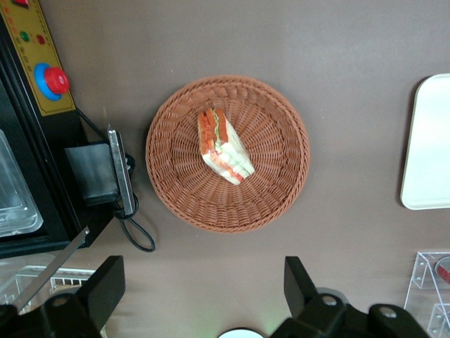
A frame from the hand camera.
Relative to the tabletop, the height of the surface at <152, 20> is 0.0 cm.
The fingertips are 38.5 cm off the tabletop.
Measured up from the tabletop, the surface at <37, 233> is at 13.4 cm.
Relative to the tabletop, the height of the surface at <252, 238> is 0.0 cm.
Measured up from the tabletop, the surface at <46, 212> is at 15.2 cm.
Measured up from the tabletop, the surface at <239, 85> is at 5.4 cm.
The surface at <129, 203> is 8.1 cm above the tabletop.
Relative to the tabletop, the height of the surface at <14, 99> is 14.9 cm.
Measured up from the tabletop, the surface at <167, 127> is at 3.2 cm.
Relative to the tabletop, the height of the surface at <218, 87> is 5.1 cm.
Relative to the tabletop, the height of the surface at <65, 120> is 5.5 cm.
